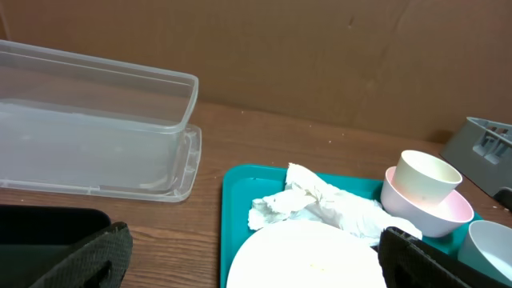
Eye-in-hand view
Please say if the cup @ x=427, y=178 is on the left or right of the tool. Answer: Pretty sure it's right.
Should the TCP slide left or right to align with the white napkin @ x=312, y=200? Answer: For the white napkin @ x=312, y=200, it's right.
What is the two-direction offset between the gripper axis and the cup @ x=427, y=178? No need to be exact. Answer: The sideways and vertical offset from the gripper's axis to the cup @ x=427, y=178 is 22 cm to the right and 11 cm down.
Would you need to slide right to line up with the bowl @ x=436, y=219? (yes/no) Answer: Yes
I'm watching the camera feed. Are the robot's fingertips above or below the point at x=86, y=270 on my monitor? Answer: In the camera image, the robot's fingertips are above the point at x=86, y=270.
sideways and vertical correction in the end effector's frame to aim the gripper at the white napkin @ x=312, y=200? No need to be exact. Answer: The gripper should go 7 cm to the right and 14 cm down.
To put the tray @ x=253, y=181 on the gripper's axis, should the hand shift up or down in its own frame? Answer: For pointing at the tray @ x=253, y=181, the required vertical shift in the gripper frame is down.
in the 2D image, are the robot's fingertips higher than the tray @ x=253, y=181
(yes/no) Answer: No.
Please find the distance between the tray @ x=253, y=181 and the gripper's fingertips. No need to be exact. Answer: I estimate 29 cm.
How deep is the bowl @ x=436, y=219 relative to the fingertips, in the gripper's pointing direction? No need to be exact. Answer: 18 cm or so.
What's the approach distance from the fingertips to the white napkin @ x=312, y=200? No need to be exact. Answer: That'd be 20 cm.
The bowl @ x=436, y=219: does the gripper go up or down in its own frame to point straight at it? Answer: For pointing at the bowl @ x=436, y=219, the required vertical shift in gripper coordinates is down.
